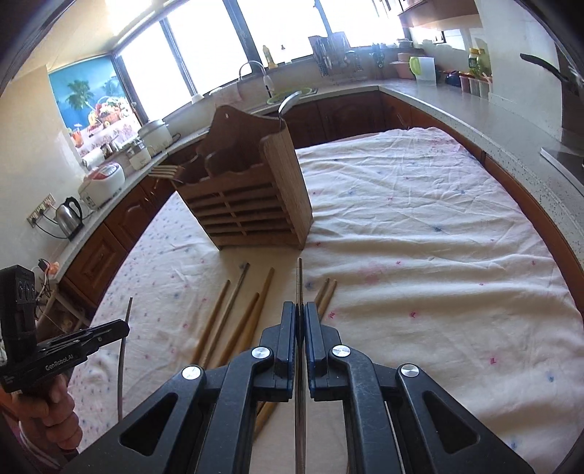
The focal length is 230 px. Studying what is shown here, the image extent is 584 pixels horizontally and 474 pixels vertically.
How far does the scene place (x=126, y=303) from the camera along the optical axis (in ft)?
1.028

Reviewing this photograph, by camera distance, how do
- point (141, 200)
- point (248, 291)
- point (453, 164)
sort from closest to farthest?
point (248, 291) < point (453, 164) < point (141, 200)

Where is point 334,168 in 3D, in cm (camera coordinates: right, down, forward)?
(7.2, -15.5, 40.3)

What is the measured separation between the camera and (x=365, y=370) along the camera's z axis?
2.45 inches

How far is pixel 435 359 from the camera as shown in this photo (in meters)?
0.142

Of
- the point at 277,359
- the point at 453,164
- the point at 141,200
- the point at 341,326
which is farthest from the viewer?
the point at 141,200

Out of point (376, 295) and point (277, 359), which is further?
point (376, 295)

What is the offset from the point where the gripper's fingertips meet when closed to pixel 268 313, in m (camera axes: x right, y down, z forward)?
(-0.031, 0.030, 0.098)

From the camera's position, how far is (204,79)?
1.519 meters

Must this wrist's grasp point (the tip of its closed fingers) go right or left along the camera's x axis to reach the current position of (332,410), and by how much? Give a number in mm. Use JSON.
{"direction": "right", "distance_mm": 27}

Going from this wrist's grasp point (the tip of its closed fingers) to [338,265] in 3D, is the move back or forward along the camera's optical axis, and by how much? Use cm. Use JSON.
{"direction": "forward", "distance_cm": 11.5}

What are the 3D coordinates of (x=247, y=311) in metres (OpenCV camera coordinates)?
(-0.053, 0.066, 0.233)

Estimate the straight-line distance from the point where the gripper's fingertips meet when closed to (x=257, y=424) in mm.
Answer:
114

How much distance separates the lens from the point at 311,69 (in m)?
1.285

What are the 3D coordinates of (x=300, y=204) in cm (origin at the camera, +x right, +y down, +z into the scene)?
(0.5, -5.6, 27.1)

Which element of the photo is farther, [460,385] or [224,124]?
[224,124]

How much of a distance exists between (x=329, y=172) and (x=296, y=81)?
4.898ft

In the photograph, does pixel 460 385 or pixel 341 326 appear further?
pixel 341 326

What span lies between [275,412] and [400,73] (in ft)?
5.831

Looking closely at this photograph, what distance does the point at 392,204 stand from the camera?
0.287 metres

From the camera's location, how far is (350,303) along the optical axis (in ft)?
0.681

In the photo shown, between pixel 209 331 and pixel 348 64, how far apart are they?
5.444 ft

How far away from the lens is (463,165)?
0.995 feet

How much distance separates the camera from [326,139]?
3.966 feet

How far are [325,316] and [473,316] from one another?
14.5 cm

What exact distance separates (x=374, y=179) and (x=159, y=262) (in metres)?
0.411

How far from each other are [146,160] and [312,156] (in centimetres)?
152.4
